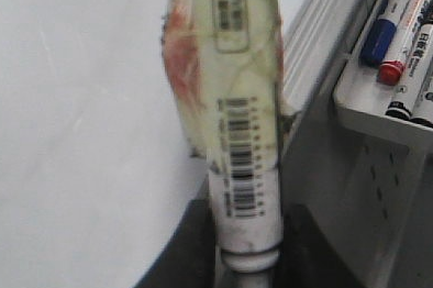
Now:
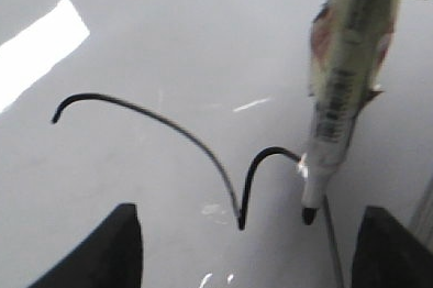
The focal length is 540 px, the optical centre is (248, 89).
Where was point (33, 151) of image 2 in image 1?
out of view
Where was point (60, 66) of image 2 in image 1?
out of view
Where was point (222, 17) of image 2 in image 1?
out of view
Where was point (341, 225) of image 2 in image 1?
hidden
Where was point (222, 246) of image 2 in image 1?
out of view
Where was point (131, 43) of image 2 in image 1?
out of view
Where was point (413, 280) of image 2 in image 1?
on the gripper
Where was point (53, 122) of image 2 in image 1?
out of view
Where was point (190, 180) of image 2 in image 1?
out of view
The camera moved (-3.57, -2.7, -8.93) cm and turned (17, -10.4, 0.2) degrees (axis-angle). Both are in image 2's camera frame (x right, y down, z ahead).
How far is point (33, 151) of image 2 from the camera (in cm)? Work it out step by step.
Same point in image 1: out of view, so can't triangulate
Depth ≈ 23.3 cm
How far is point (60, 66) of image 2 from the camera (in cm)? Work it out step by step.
Same point in image 1: out of view, so can't triangulate
Depth ≈ 25.6 cm
